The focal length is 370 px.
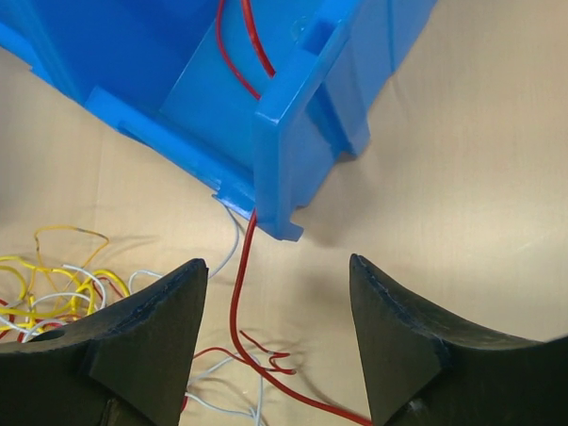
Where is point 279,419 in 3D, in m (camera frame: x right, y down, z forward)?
(-0.003, 0.121, 0.215)

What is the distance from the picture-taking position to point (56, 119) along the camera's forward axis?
0.961ft

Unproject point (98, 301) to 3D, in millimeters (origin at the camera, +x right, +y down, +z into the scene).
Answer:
(-129, 62, 260)

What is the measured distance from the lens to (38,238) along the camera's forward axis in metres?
0.283

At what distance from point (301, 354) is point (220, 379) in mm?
55

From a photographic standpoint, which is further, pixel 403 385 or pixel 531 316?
pixel 531 316

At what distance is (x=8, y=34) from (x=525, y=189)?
0.329 m

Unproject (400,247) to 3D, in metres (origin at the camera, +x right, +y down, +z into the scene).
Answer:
(0.066, 0.019, 0.208)

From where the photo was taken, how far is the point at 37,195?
28.8cm

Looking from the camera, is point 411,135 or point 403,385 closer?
point 403,385

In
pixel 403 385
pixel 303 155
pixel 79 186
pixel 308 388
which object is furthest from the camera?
pixel 79 186

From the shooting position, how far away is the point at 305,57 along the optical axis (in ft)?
0.384

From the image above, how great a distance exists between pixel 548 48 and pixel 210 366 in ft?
0.878

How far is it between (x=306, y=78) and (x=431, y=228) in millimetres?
127

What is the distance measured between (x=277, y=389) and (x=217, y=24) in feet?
0.787

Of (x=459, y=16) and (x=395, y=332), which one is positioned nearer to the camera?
(x=395, y=332)

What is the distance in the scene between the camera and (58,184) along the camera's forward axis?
0.931 ft

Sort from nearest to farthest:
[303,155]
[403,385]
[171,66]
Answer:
[403,385] → [303,155] → [171,66]

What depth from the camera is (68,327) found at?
0.270 ft

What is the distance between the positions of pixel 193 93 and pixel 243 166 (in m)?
0.065

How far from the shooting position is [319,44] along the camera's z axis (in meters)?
0.118

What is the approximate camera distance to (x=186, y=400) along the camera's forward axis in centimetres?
23.2

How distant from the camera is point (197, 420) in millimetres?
229
